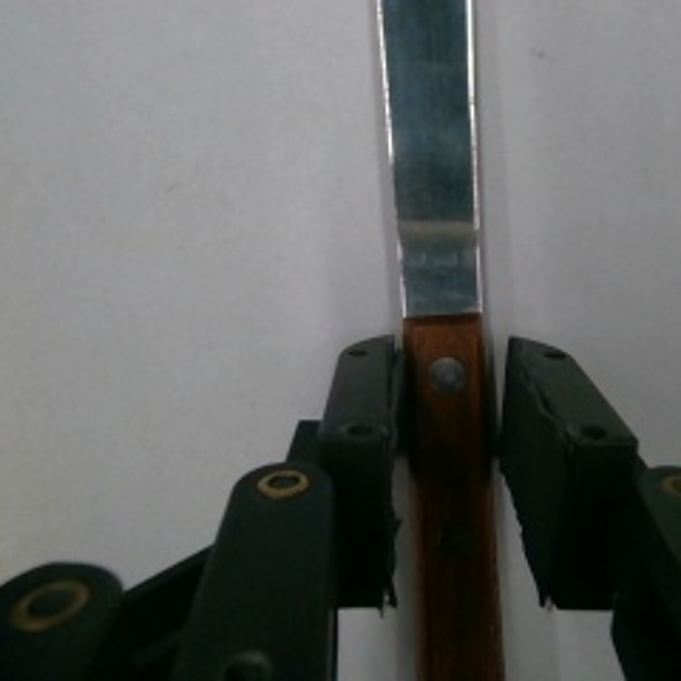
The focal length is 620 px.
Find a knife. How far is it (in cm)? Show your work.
Location: (466, 475)
Opposite edges: (405, 342), (485, 338)
Size in pixels = √((485 - 405)² + (342 - 338)²) = 80 px
Real size ≈ 1.1 cm
Depth = focal length · real size / size in pixels = 620 · 1.1 / 80 = 8.5 cm
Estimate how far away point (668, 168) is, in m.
0.106
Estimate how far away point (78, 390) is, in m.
0.106
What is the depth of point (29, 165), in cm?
10.3
